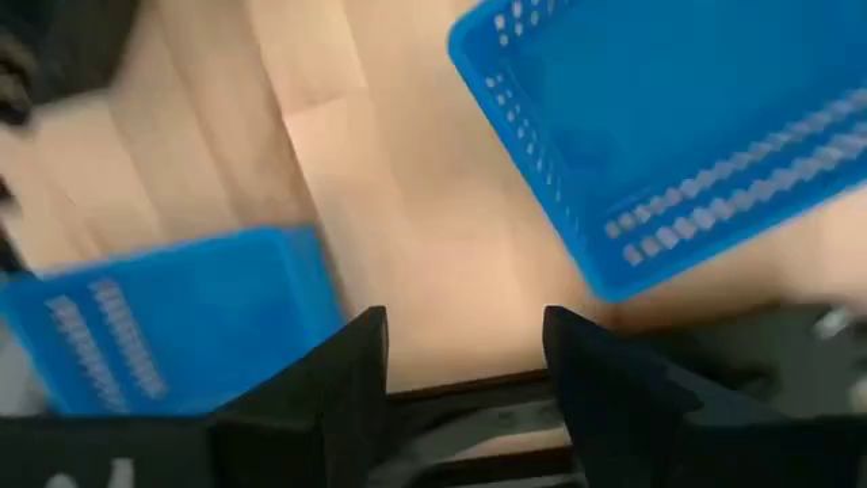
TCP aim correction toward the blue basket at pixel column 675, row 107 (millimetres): 97 right, 46 up
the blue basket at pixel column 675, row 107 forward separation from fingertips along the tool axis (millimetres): 105
